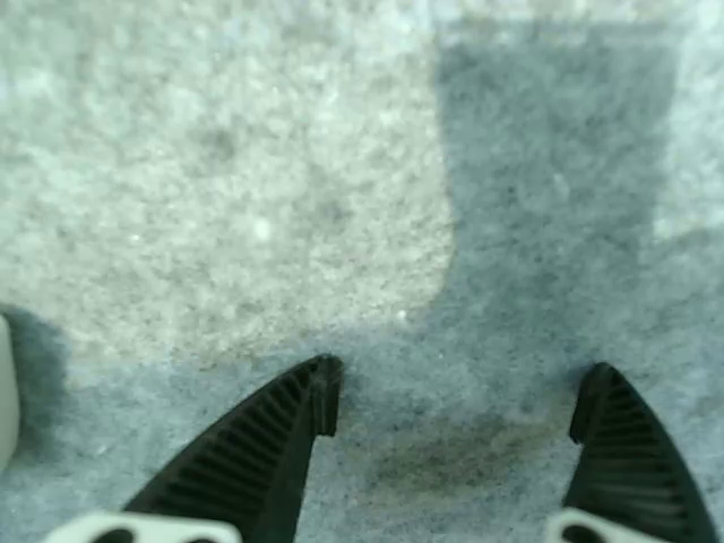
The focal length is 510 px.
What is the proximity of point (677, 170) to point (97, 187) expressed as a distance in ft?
0.335

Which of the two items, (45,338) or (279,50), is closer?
(279,50)

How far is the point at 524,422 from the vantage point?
12.7 centimetres

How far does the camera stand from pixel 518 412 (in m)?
0.125

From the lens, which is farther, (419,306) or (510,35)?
(419,306)

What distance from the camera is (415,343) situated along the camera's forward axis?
0.368 feet

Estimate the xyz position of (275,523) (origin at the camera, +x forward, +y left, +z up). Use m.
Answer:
(0.085, 0.017, -0.042)

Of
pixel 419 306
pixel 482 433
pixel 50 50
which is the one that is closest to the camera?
pixel 50 50

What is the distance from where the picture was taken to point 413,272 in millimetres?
101

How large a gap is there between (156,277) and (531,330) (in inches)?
3.08

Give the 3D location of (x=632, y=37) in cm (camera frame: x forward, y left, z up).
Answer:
(7.8, -3.9, 3.6)

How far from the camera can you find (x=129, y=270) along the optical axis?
0.099 meters

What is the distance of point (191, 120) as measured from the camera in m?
0.083

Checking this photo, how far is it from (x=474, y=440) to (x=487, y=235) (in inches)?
2.35

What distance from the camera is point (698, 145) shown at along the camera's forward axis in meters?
0.088

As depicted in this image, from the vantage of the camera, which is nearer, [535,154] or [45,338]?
[535,154]

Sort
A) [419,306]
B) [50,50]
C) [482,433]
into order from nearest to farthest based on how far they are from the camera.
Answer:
[50,50] < [419,306] < [482,433]

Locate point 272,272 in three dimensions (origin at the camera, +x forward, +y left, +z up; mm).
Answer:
(100, 20, 0)

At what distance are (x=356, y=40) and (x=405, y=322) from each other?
56 mm

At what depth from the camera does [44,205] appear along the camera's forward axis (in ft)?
0.300

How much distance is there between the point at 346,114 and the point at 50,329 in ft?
0.255

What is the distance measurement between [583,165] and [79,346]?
0.108 meters

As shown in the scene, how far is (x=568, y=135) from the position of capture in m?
0.086
